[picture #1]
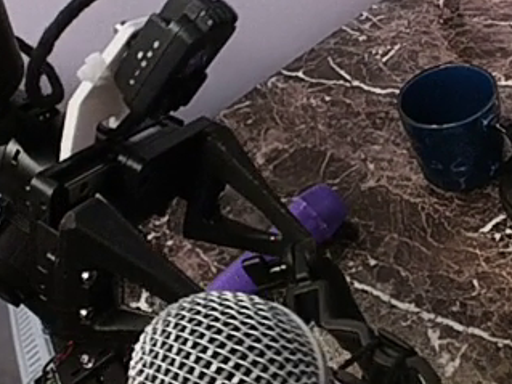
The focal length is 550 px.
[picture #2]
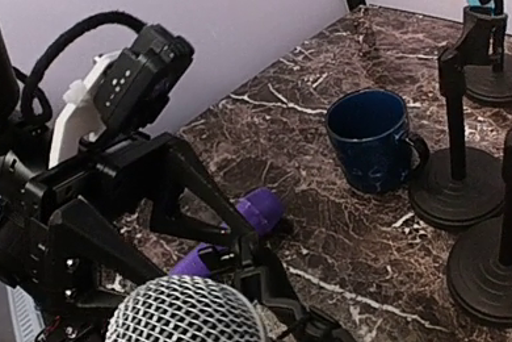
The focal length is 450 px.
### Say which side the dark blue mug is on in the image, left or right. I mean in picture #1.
Right

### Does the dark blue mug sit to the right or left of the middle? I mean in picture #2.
Right

